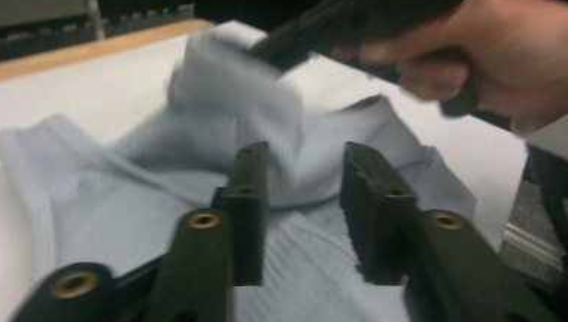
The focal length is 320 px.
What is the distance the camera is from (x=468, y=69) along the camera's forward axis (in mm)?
189

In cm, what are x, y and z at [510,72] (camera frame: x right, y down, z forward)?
(12.3, -4.8, 17.7)

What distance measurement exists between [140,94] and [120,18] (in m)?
2.124

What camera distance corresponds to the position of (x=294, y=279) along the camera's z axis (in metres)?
0.201

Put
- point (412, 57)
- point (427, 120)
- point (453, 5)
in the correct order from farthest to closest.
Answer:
point (427, 120), point (412, 57), point (453, 5)

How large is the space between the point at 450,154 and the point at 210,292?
1.187 ft

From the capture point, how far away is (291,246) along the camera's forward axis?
0.700 feet

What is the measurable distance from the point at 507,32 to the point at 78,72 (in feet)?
1.431

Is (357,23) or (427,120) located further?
(427,120)

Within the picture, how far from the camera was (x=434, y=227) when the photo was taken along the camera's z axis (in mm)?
67

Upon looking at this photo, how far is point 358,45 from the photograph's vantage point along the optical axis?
0.174 metres

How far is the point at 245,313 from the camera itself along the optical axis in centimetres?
18.3

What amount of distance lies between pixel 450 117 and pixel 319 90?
230 millimetres

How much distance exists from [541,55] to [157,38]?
21.15 inches

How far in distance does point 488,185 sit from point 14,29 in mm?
2253

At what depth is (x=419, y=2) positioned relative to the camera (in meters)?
0.152

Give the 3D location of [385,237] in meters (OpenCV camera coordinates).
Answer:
(0.023, 0.017, 0.073)

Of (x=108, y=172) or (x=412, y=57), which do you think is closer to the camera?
(x=412, y=57)

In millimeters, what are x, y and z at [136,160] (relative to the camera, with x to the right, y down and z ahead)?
(-97, 0, 211)

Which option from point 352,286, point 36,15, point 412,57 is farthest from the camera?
point 36,15

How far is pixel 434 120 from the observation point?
0.407 meters

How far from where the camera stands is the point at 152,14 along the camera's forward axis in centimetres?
225.4

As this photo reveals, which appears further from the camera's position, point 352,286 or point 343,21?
point 352,286
